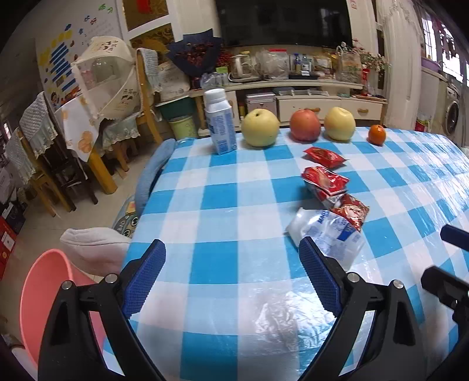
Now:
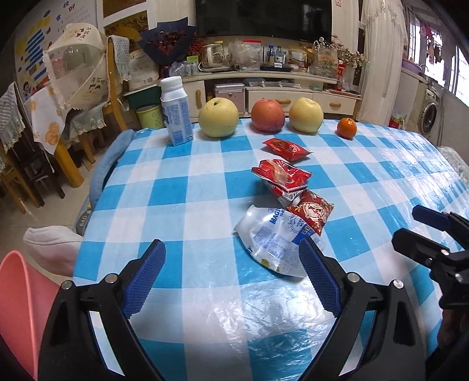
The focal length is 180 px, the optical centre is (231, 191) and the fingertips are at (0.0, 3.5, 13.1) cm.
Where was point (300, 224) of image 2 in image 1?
[343, 223]
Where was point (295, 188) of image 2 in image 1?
[337, 192]
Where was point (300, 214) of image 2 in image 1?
[342, 214]
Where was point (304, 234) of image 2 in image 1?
[347, 232]
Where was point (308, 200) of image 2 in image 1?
[348, 202]
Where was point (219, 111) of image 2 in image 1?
[262, 122]
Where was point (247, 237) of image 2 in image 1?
[298, 236]
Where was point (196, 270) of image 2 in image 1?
[251, 266]
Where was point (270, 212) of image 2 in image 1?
[317, 213]
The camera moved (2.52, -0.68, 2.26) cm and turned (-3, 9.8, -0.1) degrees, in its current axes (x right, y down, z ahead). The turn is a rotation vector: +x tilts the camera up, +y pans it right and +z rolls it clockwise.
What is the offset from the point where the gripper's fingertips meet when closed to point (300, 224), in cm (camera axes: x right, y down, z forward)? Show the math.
Same point in image 1: (343, 223)
Lens distortion: too large to triangulate
Depth ≈ 16.8 cm
Right of the camera ≈ 6.8 cm
Down from the camera ≈ 3.3 cm
Offset = (right, down, depth) - fingertips = (6.8, 3.3, 16.8) - (0.0, 3.5, 13.1) = (6.8, -0.2, 3.7) cm
If I closed now, would that point be between the fingertips? no
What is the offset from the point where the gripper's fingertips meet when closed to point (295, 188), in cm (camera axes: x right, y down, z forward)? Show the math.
Same point in image 1: (337, 192)
Lens distortion: too large to triangulate
Depth ≈ 20.2 cm
Right of the camera ≈ 7.5 cm
Down from the camera ≈ -0.4 cm
Offset = (right, down, depth) - fingertips = (7.5, -0.4, 20.2) - (0.0, 3.5, 13.1) = (7.5, -3.9, 7.1) cm
If I closed now, would that point be between the fingertips? no
